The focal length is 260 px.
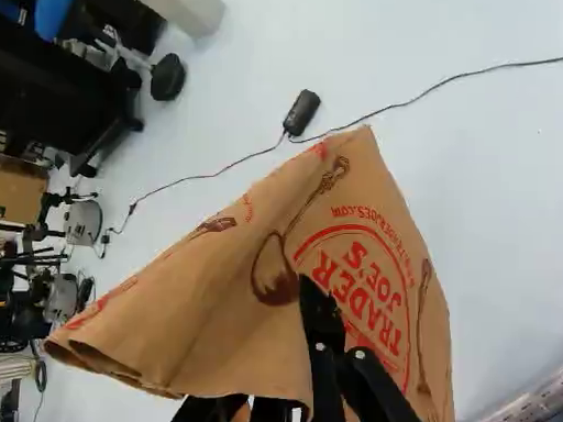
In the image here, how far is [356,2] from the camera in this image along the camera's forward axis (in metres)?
1.14

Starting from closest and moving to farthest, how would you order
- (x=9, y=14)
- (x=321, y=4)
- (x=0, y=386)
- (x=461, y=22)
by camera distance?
(x=461, y=22) → (x=321, y=4) → (x=9, y=14) → (x=0, y=386)

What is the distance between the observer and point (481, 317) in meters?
0.63

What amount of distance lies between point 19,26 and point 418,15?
2141 mm

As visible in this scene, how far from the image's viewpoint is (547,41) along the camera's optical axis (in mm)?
705

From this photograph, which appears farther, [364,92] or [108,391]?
[108,391]

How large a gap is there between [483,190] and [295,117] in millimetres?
736

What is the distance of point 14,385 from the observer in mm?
2851

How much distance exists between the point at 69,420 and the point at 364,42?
10.247 feet

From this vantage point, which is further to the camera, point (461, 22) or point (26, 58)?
point (26, 58)

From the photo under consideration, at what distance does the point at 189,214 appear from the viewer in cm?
151.3

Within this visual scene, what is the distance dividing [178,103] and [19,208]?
9.471 feet

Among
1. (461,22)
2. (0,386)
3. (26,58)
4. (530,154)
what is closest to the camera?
(530,154)

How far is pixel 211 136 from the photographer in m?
1.55

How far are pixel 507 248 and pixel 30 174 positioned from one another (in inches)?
174.75

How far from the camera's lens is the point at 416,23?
95.9 centimetres

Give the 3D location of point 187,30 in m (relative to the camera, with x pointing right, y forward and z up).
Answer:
(-0.570, 1.774, 1.096)

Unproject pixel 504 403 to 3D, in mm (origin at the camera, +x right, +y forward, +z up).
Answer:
(544, 548, -469)

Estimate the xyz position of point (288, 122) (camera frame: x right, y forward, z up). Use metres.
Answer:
(0.032, 1.145, 0.362)

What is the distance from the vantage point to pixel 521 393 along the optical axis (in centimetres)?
53.0

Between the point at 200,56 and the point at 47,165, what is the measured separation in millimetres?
2940

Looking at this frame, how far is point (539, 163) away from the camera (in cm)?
64.7

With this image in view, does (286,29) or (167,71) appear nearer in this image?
(286,29)
